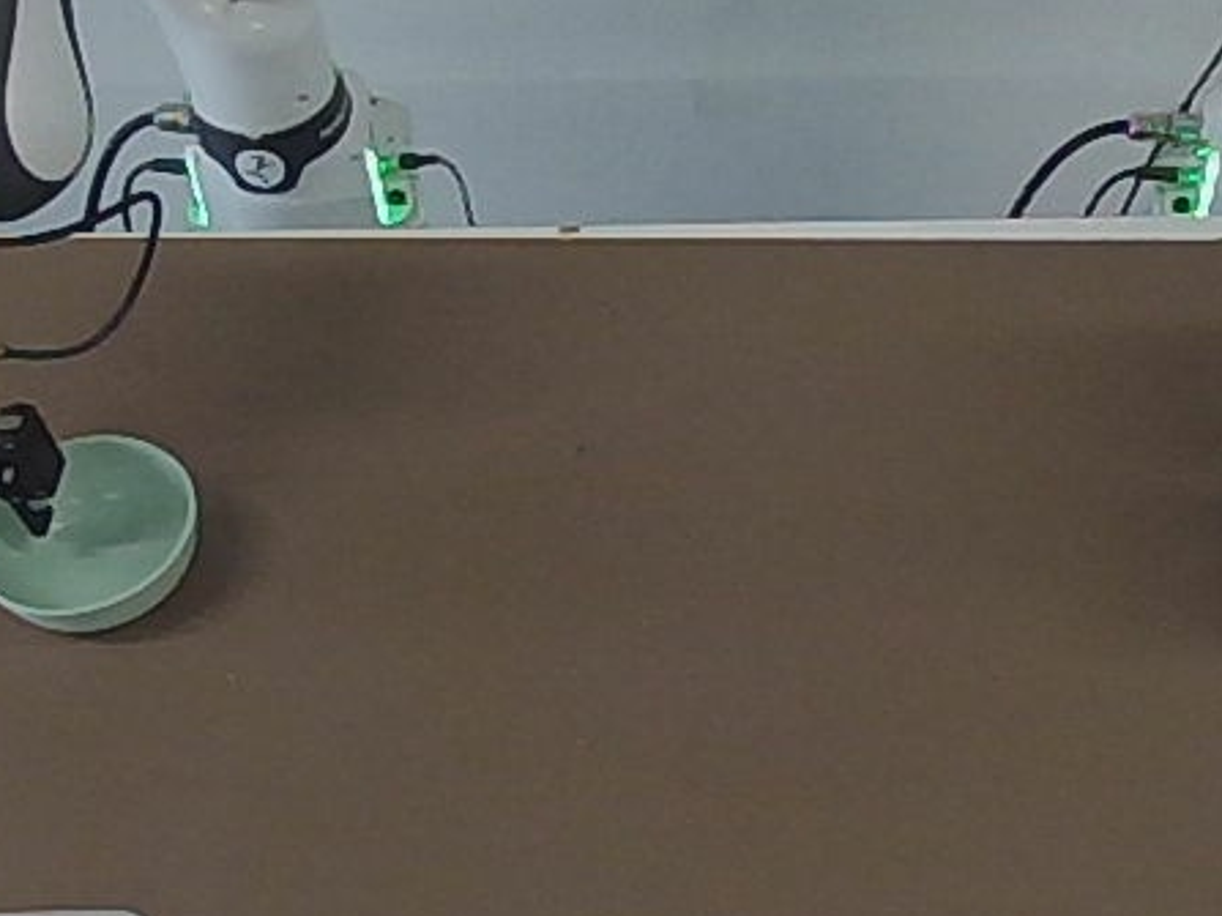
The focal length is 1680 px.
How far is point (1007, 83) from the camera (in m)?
1.925
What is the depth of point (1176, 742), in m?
1.004
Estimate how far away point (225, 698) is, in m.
1.011
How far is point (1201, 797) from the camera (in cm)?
98.5
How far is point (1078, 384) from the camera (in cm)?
117.0
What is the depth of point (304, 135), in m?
1.279
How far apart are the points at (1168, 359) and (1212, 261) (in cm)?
10.8
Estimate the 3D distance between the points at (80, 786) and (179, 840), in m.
0.071
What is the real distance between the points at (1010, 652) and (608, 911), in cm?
29.5
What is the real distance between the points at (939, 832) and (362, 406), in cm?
49.3
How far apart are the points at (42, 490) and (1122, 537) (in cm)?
66.5
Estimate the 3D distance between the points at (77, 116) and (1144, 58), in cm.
135.8
